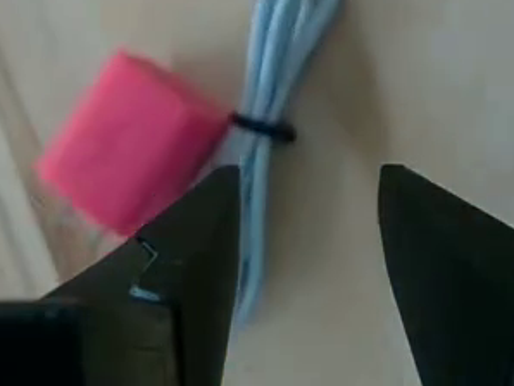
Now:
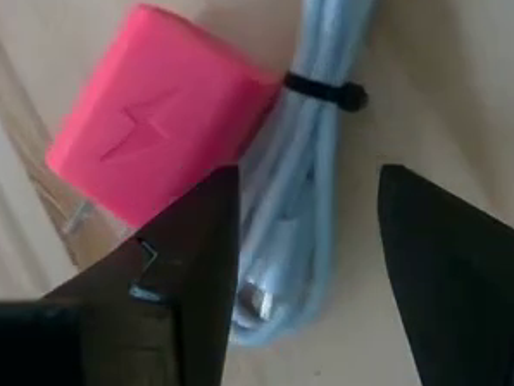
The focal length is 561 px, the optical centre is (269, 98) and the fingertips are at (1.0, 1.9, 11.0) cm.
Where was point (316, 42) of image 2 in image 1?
[256, 89]
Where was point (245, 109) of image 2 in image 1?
[198, 139]
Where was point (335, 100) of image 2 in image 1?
[270, 135]
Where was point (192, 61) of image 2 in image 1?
[155, 98]
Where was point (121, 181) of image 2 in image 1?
[96, 191]
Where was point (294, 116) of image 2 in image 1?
[237, 146]
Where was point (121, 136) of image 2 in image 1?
[97, 155]
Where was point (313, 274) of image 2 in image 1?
[247, 281]
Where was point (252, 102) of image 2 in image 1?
[204, 133]
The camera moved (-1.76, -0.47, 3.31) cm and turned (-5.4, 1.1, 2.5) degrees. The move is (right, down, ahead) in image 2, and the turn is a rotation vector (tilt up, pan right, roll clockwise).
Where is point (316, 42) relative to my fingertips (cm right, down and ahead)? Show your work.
Same point in image 1: (256, 89)
Lens distortion: small
With the camera's turn undone = (256, 89) rotated by (5.4, -1.1, -2.5) degrees = (244, 37)
Shift in x = 244 - 316 = -72 px
Pixels from centre = 244 - 269 = -25 px
Depth = (focal length * move right - pixels from centre * move ahead) / shift = (561 * (-1.76) - (-25) * 3.31) / (-72) = (-987.36 - (-82.75)) / (-72) = -904.61 / (-72) = 12.6 cm
Right of the camera = (x - centre x) * depth / focal length = (316 - 269) * 12.6 / 561 = 1.1 cm
Down from the camera = (y - centre y) * depth / focal length = (42 - 98) * 12.6 / 561 = -1.3 cm
Offset = (right, down, depth) - fingertips = (1.1, -1.3, 12.6) - (1.0, 1.9, 11.0) = (0.1, -3.2, 1.6) cm
Would closing now pinch that exact spot? no
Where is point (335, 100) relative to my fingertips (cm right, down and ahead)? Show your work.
Same point in image 1: (270, 135)
Lens distortion: small
With the camera's turn undone = (270, 135) rotated by (5.4, -1.1, -2.5) degrees = (260, 82)
Shift in x = 260 - 335 = -75 px
Pixels from centre = 260 - 269 = -9 px
Depth = (focal length * move right - pixels from centre * move ahead) / shift = (561 * (-1.76) - (-9) * 3.31) / (-75) = (-987.36 - (-29.79)) / (-75) = -957.57 / (-75) = 12.8 cm
Right of the camera = (x - centre x) * depth / focal length = (335 - 269) * 12.8 / 561 = 1.5 cm
Down from the camera = (y - centre y) * depth / focal length = (100 - 98) * 12.8 / 561 = 0.0 cm
Offset = (right, down, depth) - fingertips = (1.5, 0.0, 12.8) - (1.0, 1.9, 11.0) = (0.5, -1.9, 1.8) cm
Would closing now pinch that exact spot? no
